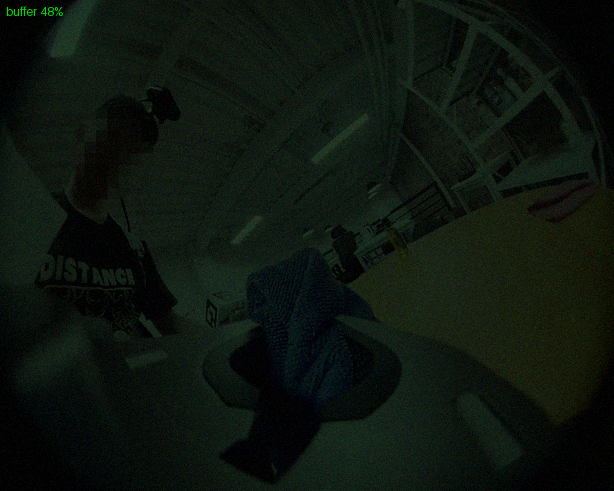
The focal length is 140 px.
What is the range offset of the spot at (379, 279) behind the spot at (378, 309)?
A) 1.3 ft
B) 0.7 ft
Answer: B
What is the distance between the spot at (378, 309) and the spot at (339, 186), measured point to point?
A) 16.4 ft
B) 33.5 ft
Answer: A
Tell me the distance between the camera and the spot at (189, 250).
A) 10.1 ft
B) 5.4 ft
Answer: A
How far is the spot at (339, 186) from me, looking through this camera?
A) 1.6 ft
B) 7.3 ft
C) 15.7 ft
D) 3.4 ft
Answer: C
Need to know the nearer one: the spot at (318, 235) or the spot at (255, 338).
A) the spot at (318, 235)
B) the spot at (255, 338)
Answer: B
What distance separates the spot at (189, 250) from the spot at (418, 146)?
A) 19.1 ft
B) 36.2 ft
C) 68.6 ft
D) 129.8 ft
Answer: A
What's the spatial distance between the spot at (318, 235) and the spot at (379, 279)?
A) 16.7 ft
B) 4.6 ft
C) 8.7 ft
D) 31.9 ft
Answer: A
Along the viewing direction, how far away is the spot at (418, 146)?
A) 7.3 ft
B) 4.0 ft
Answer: A
